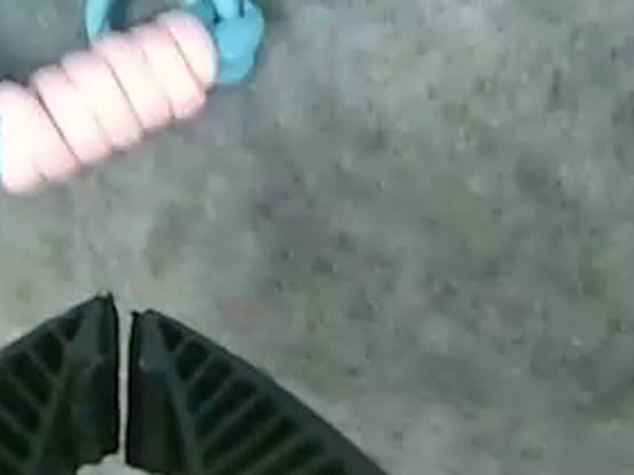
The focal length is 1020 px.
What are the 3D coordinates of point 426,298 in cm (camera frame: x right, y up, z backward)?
(1.8, -1.0, -17.5)

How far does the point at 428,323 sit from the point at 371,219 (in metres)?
0.02

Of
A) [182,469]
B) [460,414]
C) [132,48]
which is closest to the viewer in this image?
[182,469]

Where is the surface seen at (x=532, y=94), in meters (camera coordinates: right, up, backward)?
(0.035, 0.024, -0.173)

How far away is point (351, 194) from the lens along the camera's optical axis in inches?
6.68

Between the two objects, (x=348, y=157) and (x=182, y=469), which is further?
(x=348, y=157)

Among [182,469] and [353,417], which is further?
[353,417]

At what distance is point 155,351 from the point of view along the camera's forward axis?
0.12 metres

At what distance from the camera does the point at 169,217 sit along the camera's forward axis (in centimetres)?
16.5

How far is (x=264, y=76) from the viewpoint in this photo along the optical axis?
164 mm

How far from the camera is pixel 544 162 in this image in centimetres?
17.5

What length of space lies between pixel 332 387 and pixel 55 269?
0.164ft

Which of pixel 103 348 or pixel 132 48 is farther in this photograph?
pixel 132 48

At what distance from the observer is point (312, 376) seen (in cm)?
17.3

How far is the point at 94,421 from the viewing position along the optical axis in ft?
0.39

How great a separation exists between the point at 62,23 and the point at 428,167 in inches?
2.51

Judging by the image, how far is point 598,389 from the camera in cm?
18.2

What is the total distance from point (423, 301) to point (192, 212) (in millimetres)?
42

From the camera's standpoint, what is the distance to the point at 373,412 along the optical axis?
176mm

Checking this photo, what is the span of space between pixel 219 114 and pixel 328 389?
0.05 m

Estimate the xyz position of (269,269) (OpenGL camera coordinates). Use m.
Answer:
(-0.008, -0.005, -0.169)

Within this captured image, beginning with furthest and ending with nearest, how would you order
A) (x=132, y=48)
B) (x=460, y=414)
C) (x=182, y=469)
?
(x=460, y=414), (x=132, y=48), (x=182, y=469)

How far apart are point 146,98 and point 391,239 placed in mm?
48
